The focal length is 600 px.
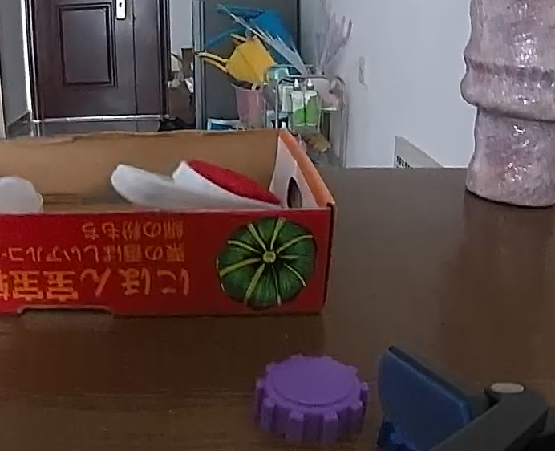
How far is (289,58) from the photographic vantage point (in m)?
2.366

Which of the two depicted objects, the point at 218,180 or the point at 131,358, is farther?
the point at 218,180

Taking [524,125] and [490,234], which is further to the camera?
[524,125]

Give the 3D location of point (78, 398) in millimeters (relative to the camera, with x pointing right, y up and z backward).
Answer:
(-97, -88, -279)

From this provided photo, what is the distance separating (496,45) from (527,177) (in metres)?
0.135

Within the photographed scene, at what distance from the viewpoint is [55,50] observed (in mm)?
4461

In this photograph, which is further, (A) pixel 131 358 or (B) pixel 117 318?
(B) pixel 117 318

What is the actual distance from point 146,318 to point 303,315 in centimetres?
9.7

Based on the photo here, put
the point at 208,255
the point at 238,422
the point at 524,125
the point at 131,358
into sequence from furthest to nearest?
the point at 524,125 → the point at 208,255 → the point at 131,358 → the point at 238,422

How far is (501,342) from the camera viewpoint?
344 mm

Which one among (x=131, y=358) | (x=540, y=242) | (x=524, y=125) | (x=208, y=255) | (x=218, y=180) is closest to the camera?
(x=131, y=358)

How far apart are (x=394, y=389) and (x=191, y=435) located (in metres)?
0.162

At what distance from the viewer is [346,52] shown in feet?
6.924

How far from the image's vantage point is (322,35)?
8.121 ft

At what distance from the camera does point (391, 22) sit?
1621 millimetres

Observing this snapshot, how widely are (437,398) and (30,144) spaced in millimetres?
505

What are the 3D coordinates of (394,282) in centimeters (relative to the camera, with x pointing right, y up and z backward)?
(8.4, -4.0, -41.9)

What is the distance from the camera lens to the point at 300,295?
364mm

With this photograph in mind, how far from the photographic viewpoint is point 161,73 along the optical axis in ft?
15.336

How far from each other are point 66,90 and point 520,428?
497.6 cm

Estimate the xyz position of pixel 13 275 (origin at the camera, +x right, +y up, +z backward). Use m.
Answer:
(-0.159, -0.031, -0.336)

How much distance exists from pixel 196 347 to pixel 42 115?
15.711ft

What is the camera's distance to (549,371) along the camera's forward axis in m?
0.315
